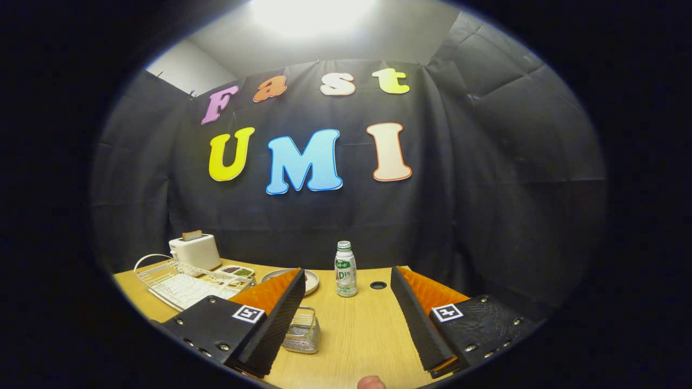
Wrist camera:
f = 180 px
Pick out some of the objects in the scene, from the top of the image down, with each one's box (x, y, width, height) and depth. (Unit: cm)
- orange letter A: [253, 75, 34, 28], 75.9 cm
- yellow letter U: [209, 127, 46, 54], 74.0 cm
- blue letter M: [266, 129, 77, 65], 72.7 cm
- white green bottle: [335, 241, 22, 56], 44.6 cm
- white plate: [261, 269, 58, 27], 53.6 cm

